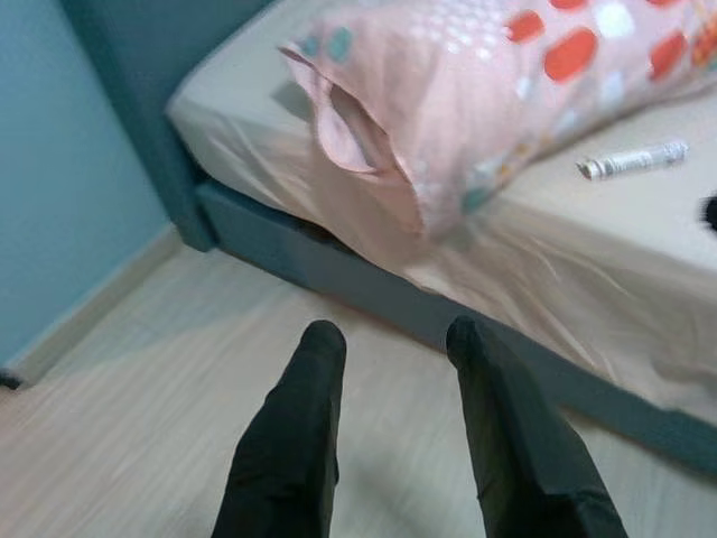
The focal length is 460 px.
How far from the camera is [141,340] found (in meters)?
0.931

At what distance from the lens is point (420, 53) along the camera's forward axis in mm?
491

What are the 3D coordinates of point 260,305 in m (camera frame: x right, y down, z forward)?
(-0.212, 0.081, 0.964)

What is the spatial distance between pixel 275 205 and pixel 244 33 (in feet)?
1.130

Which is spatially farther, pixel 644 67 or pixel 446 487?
pixel 446 487

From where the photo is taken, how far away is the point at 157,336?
36.76 inches

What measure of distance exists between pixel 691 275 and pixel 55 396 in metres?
1.044

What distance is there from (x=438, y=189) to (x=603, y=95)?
214mm

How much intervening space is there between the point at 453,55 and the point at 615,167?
234mm

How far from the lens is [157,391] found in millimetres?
864

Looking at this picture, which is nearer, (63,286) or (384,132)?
(384,132)

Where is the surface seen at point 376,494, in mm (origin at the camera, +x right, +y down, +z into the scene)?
(26, 368, 734)

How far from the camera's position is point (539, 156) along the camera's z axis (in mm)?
543

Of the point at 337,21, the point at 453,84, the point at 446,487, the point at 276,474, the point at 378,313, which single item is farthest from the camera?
the point at 378,313

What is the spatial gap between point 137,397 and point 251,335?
238 mm

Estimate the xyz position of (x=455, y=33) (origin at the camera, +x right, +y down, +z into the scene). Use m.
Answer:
(0.100, -0.248, 0.481)

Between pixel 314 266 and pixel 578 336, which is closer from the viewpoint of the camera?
pixel 578 336

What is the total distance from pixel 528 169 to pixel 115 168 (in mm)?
737

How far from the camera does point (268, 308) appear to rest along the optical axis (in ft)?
3.145

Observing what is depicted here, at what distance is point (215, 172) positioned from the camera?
32.14 inches

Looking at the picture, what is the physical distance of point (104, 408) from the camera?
0.852 metres

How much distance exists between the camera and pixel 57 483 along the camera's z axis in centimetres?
78.0

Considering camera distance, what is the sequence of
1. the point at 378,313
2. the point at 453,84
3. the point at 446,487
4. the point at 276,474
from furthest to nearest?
the point at 378,313
the point at 446,487
the point at 453,84
the point at 276,474
